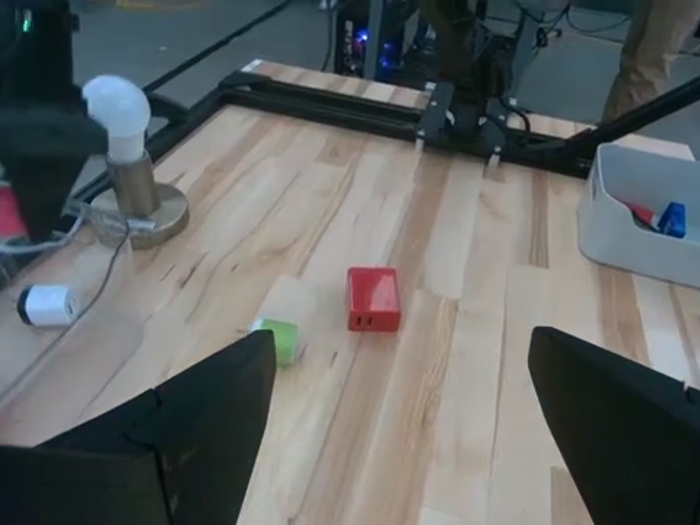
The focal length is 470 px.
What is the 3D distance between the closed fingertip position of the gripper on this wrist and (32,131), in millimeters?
253

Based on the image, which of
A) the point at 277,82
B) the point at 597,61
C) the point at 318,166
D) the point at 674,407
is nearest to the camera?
the point at 674,407

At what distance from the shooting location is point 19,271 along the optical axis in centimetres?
44.9

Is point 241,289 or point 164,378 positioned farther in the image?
point 241,289

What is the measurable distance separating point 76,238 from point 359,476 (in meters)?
0.377

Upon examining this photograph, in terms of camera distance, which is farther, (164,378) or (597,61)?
(597,61)

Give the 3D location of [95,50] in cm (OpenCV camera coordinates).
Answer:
(-172.2, -143.8, 325.2)

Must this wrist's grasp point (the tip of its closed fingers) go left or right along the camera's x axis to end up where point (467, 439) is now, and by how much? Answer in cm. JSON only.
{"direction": "right", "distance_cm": 7.7}

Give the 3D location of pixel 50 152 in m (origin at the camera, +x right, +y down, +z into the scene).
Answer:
(-0.165, -0.061, 0.264)

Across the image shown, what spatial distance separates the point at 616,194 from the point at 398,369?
395 millimetres

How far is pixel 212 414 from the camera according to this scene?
0.234ft

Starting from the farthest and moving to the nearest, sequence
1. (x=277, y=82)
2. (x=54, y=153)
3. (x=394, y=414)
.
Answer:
(x=277, y=82), (x=394, y=414), (x=54, y=153)

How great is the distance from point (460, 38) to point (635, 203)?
304mm

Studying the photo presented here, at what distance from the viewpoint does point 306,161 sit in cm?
65.3

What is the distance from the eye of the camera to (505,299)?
47.7 cm

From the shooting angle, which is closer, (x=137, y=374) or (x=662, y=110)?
(x=137, y=374)

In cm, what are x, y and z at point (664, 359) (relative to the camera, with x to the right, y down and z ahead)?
(29.6, 9.1, 43.0)

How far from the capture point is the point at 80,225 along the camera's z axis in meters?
0.508

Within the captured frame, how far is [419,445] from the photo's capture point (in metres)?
0.354

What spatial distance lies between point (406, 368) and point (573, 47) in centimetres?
411.5

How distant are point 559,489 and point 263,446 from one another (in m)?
0.218

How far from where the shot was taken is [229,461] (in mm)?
79

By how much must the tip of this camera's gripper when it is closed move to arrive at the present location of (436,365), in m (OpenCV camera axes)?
(0.062, 0.070, 0.302)

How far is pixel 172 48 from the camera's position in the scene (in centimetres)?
337.8

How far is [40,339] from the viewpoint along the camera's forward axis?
0.403 metres

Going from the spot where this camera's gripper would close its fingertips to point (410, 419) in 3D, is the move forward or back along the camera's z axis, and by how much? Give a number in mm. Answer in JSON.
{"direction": "forward", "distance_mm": 261}

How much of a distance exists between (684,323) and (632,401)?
0.500 metres
